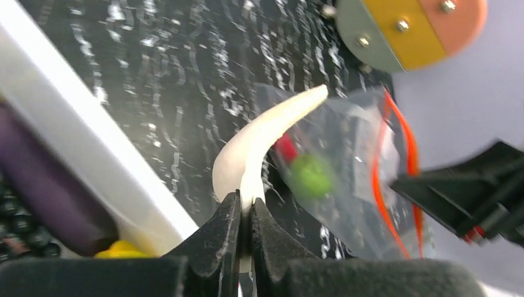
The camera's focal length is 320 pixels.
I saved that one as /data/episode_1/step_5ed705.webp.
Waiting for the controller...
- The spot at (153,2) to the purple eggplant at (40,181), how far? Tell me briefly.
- About 27.0 centimeters.
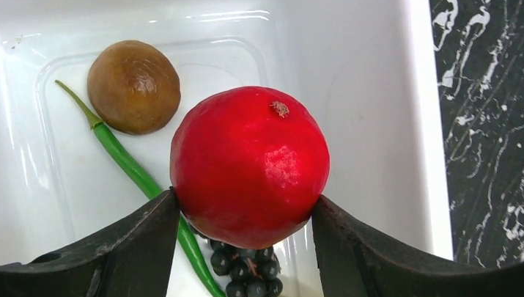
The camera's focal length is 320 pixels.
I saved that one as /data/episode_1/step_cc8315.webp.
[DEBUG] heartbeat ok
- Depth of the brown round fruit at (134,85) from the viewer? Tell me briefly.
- Looks like 24.4 centimeters.
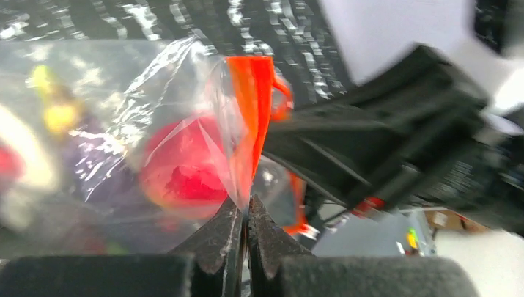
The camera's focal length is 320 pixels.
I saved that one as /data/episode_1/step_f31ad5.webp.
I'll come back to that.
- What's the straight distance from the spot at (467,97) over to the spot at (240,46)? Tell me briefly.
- Looks like 38.6 centimeters.
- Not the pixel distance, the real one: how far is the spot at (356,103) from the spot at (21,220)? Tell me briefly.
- 31.1 centimeters
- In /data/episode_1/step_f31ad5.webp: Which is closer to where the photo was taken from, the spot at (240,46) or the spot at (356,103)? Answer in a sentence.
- I'd say the spot at (356,103).
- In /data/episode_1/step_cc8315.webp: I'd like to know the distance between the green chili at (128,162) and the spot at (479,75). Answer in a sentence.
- I get 37.3 centimeters.
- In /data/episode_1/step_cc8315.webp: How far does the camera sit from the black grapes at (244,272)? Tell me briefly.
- 27.1 centimeters from the camera.
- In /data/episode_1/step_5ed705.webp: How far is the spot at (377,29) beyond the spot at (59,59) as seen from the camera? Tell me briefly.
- About 40.6 centimeters further away.
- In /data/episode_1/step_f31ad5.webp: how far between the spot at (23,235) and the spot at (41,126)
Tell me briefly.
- Around 10.5 centimeters, point to point.
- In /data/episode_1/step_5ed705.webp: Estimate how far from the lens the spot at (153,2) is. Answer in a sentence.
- It's roughly 41.5 centimeters from the lens.
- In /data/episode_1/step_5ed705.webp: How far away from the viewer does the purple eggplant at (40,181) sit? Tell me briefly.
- Around 26.9 centimeters.
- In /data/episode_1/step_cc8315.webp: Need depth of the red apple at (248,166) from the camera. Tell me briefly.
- Close to 11.5 centimeters.
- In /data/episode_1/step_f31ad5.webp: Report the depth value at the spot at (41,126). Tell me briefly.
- 29.8 centimeters, roughly.
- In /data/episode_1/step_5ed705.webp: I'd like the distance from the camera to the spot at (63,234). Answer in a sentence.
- I'd say 27.8 centimeters.
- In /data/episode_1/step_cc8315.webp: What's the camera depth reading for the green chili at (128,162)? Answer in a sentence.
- It's about 26.8 centimeters away.
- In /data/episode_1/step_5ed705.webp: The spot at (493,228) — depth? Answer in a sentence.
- The depth is 31.0 centimeters.
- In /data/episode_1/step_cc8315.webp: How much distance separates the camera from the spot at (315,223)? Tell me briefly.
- 13.6 centimeters or so.
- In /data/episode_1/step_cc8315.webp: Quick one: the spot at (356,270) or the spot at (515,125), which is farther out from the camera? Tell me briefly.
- The spot at (515,125), I'd say.
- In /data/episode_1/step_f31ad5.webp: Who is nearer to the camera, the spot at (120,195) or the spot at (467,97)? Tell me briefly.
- Looks like the spot at (467,97).
